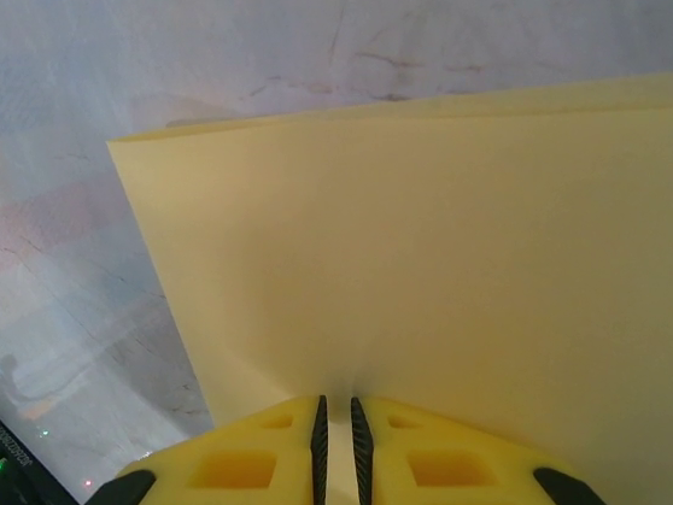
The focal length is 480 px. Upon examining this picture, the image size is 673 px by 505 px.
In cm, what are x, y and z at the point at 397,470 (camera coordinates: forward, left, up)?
(6.3, -0.8, -2.9)

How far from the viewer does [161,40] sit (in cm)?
7.9

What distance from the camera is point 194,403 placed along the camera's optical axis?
138 mm

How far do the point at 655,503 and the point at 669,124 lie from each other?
50 millimetres

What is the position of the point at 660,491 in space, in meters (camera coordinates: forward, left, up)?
(0.062, -0.042, -0.031)

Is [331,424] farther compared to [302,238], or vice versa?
[331,424]

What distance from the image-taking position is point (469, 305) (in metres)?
0.065

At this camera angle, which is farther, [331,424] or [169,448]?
[331,424]

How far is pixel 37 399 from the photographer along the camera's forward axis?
0.262 m

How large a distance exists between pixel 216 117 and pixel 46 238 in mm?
101

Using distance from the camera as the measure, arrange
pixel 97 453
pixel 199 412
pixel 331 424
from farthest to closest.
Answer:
pixel 97 453
pixel 199 412
pixel 331 424

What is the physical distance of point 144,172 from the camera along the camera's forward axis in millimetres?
93

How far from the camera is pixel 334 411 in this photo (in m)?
0.096

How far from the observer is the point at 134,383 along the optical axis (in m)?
0.160

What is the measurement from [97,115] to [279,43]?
0.056 metres

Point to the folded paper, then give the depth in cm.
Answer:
(437, 264), 6.5 cm

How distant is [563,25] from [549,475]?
5.4cm

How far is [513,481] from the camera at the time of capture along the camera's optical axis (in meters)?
0.061
